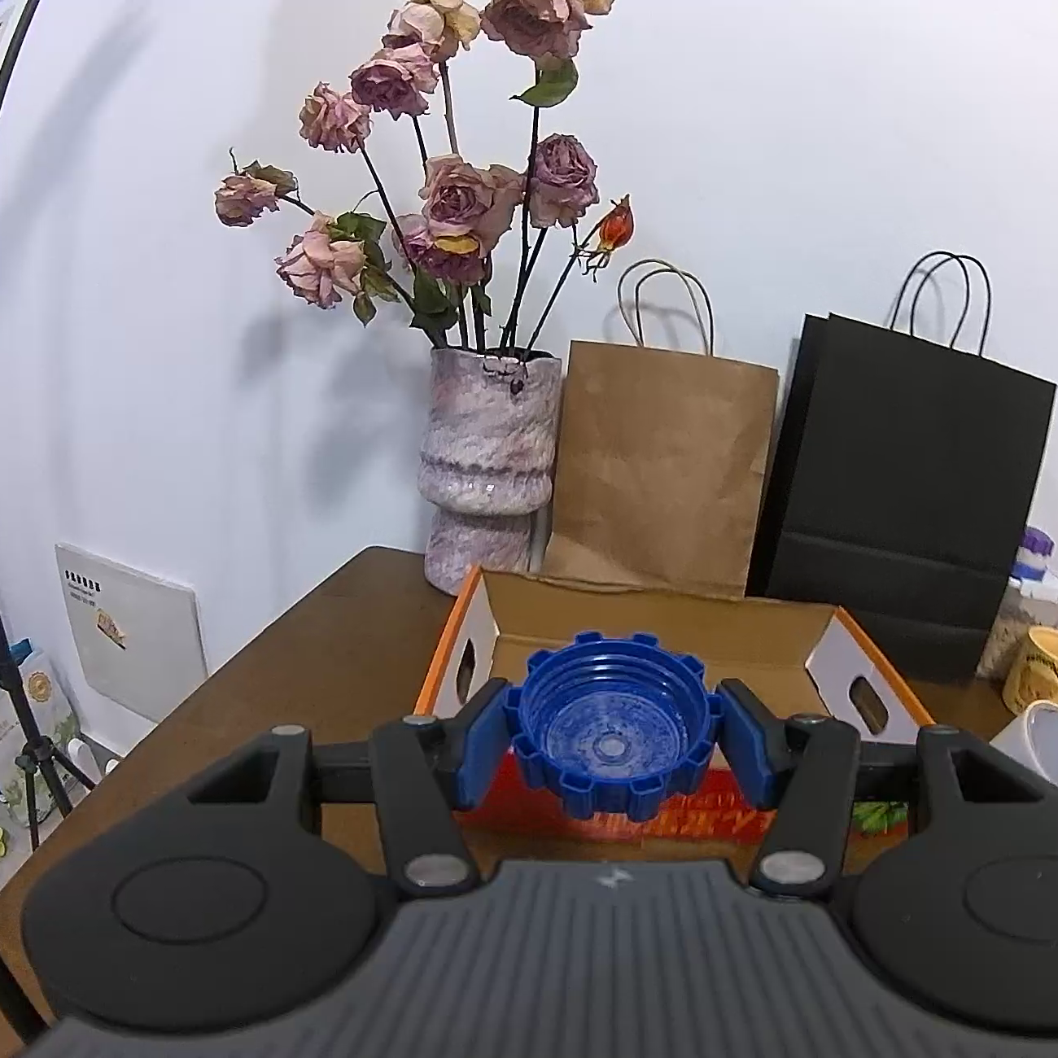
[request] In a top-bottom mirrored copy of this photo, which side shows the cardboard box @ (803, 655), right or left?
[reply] Right.
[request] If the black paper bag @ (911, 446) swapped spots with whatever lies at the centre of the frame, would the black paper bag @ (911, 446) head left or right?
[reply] Left.
